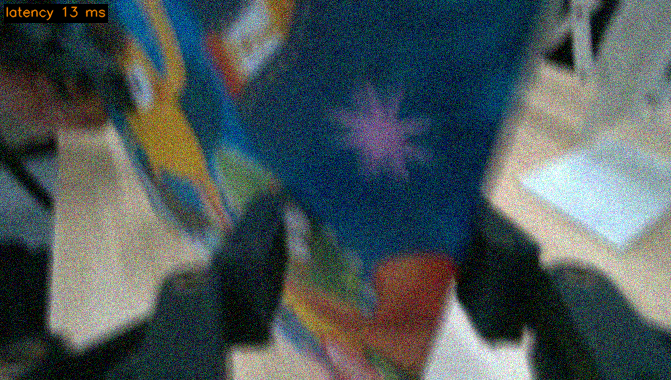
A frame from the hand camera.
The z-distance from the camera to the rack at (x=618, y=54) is 10.3in.
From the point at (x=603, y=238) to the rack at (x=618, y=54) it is 5.7in.
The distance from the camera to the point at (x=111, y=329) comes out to 7.5in.
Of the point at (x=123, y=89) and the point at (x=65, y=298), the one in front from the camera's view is the point at (x=123, y=89).
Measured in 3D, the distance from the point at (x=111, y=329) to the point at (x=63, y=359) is 6.6in.
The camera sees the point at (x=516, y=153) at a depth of 12.4in.
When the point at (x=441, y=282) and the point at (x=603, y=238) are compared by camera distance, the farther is the point at (x=603, y=238).
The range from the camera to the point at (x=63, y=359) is 2.2in.
